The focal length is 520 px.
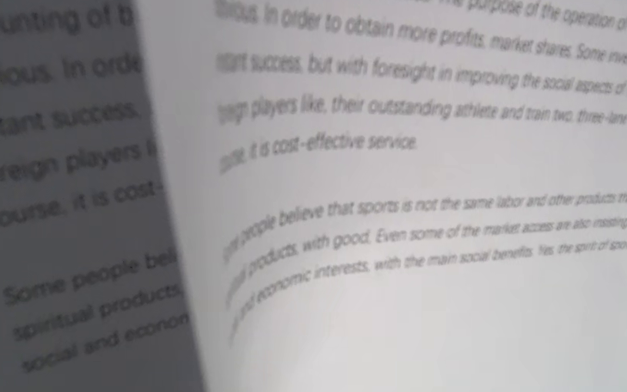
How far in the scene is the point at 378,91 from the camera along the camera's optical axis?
0.10m

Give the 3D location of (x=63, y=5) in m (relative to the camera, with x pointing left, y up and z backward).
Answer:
(0.036, 0.025, -0.071)

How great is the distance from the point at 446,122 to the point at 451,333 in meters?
0.05

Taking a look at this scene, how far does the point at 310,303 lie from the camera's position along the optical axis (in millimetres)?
106

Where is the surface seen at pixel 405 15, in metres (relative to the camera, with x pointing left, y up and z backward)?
(-0.015, 0.029, -0.095)

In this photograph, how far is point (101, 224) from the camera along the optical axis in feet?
0.27

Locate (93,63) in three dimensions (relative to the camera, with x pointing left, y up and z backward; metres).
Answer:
(0.033, 0.018, -0.075)

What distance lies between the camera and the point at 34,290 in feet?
0.26

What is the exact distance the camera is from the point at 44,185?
7.7cm

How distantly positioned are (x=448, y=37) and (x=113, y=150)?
6.3 centimetres

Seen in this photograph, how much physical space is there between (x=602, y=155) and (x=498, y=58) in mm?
43

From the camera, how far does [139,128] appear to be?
8.1 cm

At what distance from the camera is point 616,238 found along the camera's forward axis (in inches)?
5.75

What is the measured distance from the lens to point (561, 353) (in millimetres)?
153

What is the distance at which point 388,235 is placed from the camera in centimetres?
11.0

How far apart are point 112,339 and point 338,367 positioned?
0.166ft

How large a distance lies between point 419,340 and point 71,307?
79 mm
